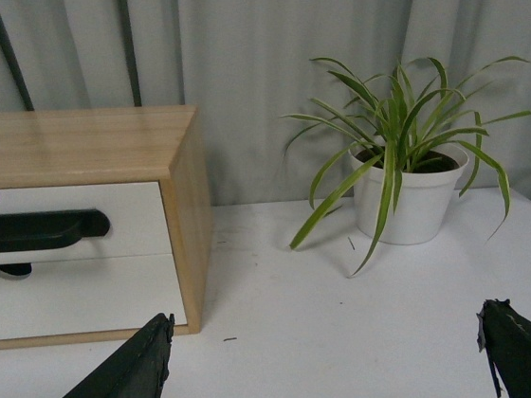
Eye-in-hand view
(1) From the fingertips, how far forward (along the gripper axis) is the drawer at (x=82, y=296)?
1) 11.1 cm
2) 51.0 cm
3) 23.8 cm
4) 5.2 cm
Solution: 3
(2) lateral offset of the drawer at (x=82, y=296) from the gripper fingers?
1) 21.9 cm right
2) 21.9 cm left
Solution: 2
